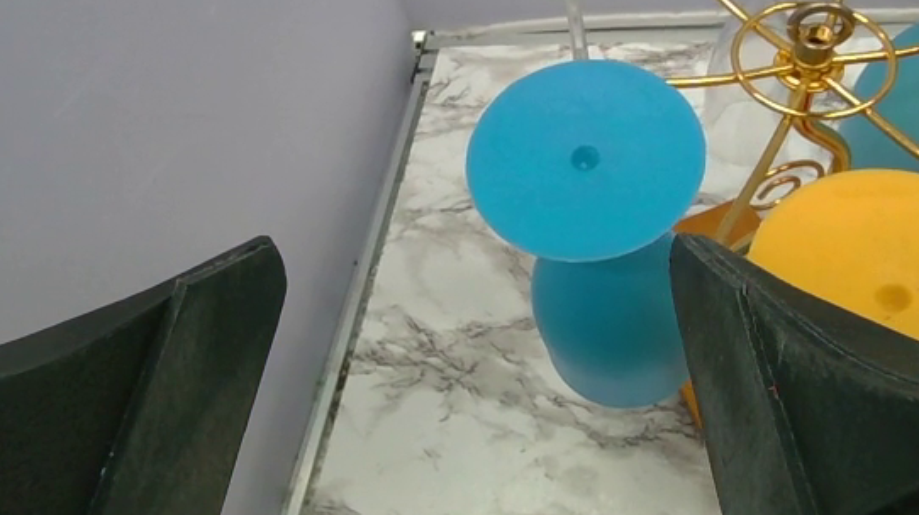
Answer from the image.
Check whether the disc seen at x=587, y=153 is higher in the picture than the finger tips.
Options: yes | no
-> yes
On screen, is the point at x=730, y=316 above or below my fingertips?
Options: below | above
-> below
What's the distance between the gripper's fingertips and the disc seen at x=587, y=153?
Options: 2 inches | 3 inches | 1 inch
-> 3 inches
